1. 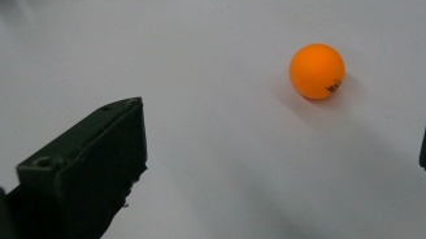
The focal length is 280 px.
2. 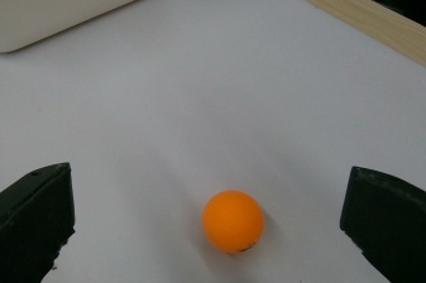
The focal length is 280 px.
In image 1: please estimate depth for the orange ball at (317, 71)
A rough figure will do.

8 inches from the camera.

